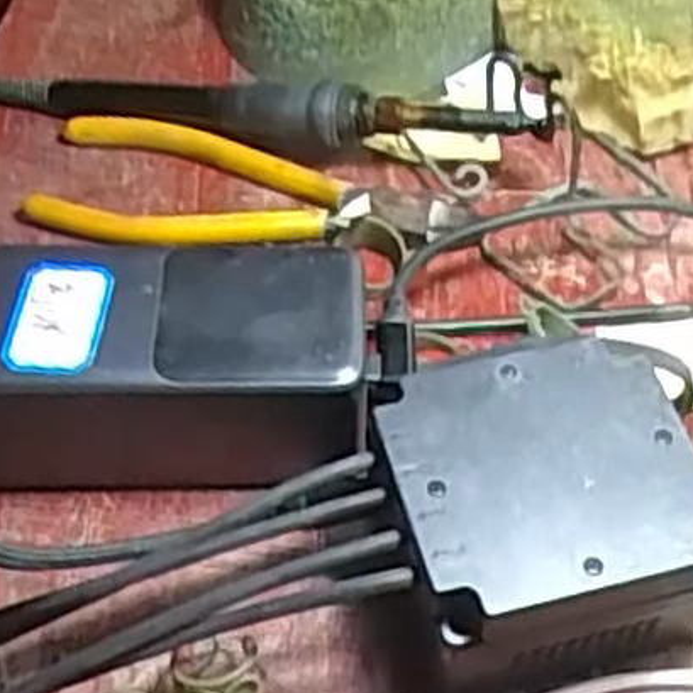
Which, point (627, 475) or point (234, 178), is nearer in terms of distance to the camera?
point (627, 475)

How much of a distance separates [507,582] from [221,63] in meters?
0.28

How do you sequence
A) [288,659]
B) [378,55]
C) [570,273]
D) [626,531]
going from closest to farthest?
[626,531] → [288,659] → [570,273] → [378,55]

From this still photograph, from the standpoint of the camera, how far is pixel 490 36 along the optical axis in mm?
470

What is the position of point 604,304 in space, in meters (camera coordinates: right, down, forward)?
(0.086, -0.014, 0.397)

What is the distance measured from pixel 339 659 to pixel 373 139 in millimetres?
197

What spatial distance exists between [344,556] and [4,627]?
8.6 centimetres

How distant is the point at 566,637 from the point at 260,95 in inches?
8.87

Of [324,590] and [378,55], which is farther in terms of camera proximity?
[378,55]

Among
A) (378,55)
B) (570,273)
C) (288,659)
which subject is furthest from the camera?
(378,55)

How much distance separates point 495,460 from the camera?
30.2 centimetres

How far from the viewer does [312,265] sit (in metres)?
0.34

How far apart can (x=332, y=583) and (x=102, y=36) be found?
0.941 ft

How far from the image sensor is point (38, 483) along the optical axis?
34.8 cm

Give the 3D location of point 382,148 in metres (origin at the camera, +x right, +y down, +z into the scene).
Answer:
(0.013, -0.072, 0.438)

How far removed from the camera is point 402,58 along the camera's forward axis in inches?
17.88

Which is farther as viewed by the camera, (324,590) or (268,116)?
(268,116)

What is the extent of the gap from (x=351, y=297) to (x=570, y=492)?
3.19 inches

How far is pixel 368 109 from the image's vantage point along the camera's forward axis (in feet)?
1.37

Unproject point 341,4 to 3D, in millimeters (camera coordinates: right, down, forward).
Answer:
(-2, -125, 445)

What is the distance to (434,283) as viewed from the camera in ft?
1.34

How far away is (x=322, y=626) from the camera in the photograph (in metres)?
0.32

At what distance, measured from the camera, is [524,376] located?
0.32m
